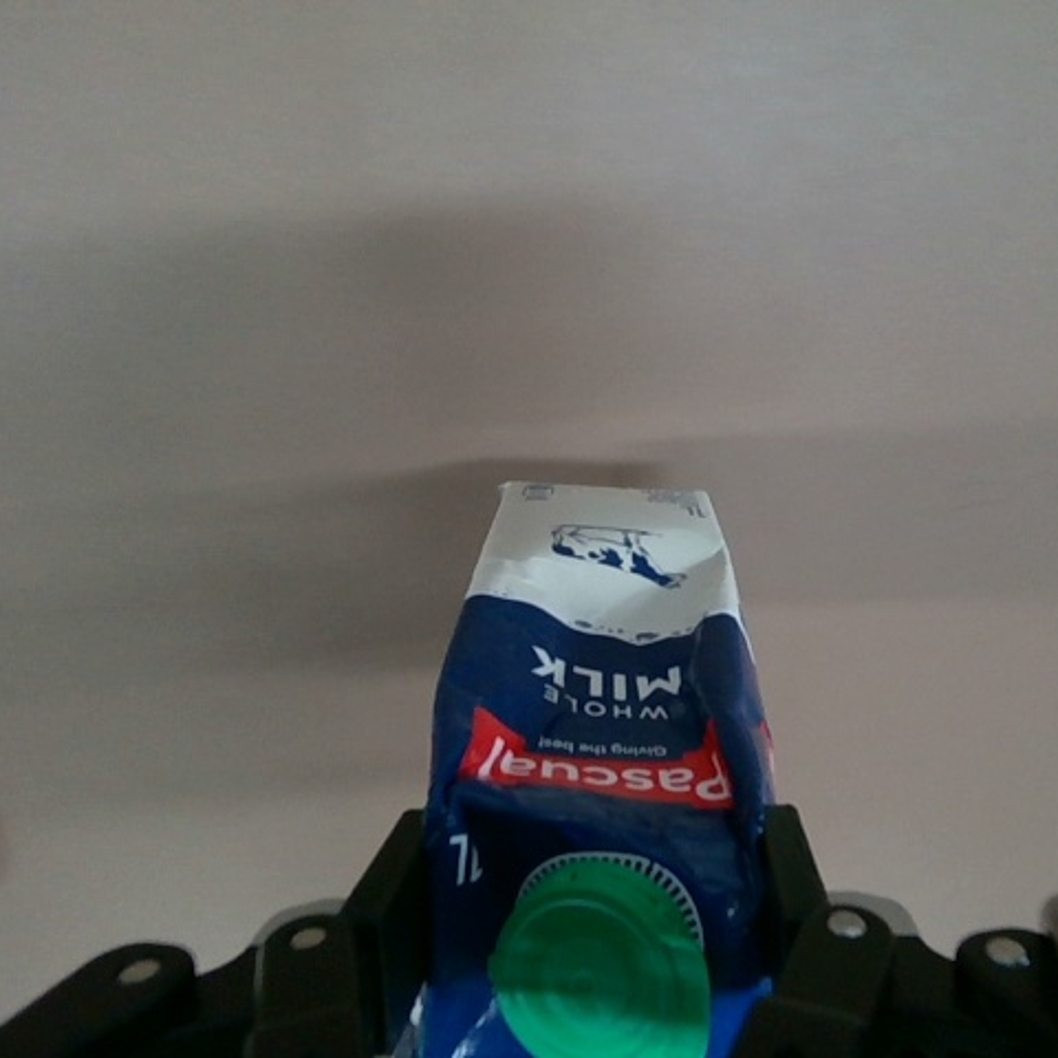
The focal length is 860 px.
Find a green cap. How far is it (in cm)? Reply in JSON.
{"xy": [598, 970], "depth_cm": 13.1}
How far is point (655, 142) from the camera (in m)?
0.320
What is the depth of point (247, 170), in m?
0.316
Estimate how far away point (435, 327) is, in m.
0.341
